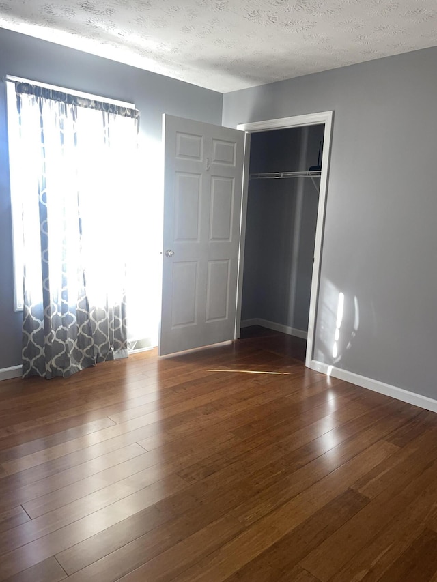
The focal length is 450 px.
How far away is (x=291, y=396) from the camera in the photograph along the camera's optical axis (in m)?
3.40

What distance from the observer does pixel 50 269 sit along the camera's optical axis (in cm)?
342

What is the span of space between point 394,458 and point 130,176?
116 inches

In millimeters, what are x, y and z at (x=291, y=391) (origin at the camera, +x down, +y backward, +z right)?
(785, -3496, 565)

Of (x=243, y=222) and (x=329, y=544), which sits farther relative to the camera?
(x=243, y=222)

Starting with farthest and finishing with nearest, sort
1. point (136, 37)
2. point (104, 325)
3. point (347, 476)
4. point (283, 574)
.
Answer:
1. point (104, 325)
2. point (136, 37)
3. point (347, 476)
4. point (283, 574)

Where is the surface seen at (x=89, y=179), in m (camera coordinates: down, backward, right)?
(-0.90, -3.60, -1.03)

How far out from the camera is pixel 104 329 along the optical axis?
388 cm

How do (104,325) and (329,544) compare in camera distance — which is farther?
(104,325)

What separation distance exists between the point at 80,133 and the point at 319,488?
9.86 feet

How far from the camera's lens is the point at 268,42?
311 cm

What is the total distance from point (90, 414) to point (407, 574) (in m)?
2.02

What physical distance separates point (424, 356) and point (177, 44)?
9.44 ft

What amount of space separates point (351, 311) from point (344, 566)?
2.20 metres

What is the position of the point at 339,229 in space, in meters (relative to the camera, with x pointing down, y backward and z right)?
(-0.51, -3.73, 1.00)

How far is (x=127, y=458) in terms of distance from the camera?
249 centimetres

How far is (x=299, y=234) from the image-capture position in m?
4.95

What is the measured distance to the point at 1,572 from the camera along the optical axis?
5.61 ft

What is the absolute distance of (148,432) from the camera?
277cm

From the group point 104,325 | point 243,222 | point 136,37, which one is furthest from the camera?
point 243,222

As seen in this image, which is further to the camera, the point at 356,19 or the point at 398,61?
the point at 398,61

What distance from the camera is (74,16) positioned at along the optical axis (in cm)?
283

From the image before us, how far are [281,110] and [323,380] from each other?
95.4 inches
